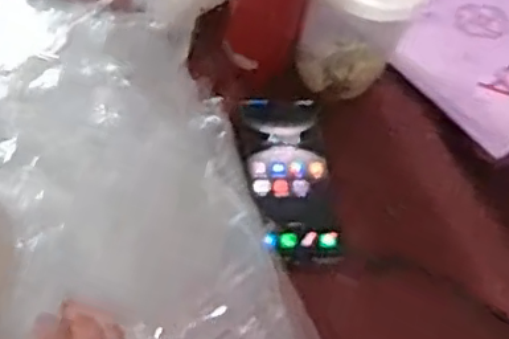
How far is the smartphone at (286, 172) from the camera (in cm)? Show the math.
Edges: (270, 100), (305, 264)
True span across the line of sight ≈ 14.9 cm
Span in pixels = √((305 - 270)² + (264 - 100)²) = 168 px
Focal length ≈ 750 px
Depth = focal length × true span / span in pixels = 750 × 14.9 / 168 = 66.5 cm
